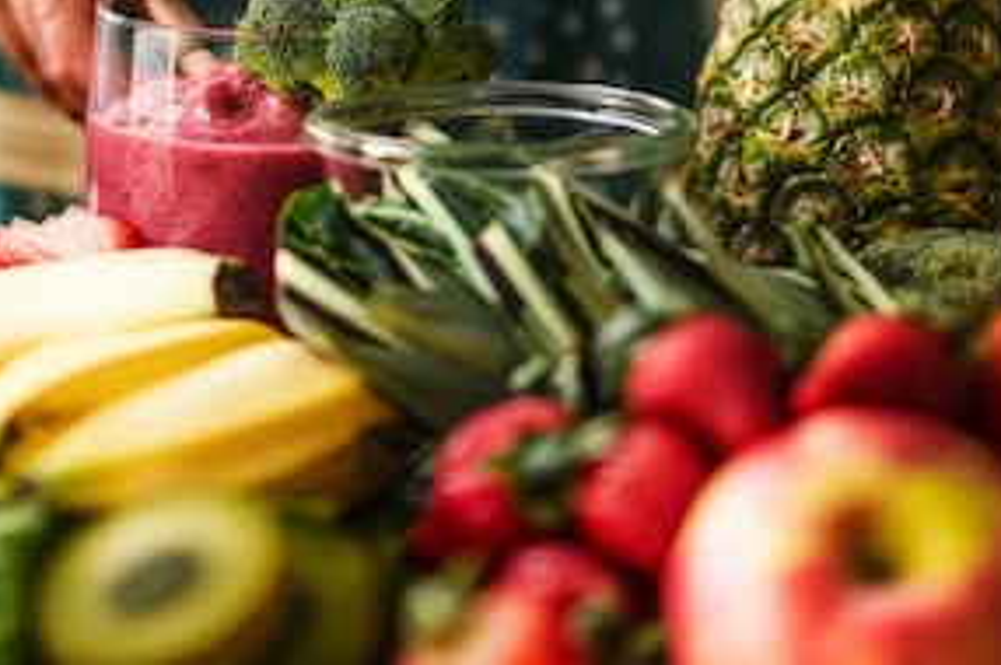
Give an estimate of the overall length of the glass bowl at 509,134.
4.2 inches
